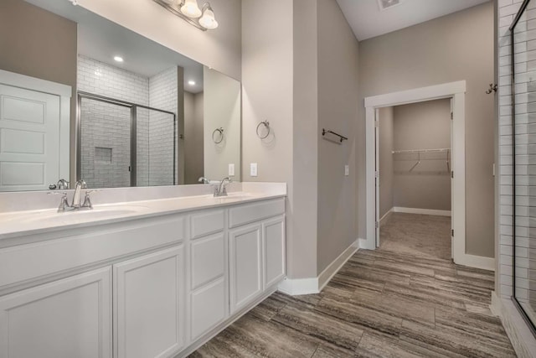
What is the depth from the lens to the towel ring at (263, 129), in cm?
220.5
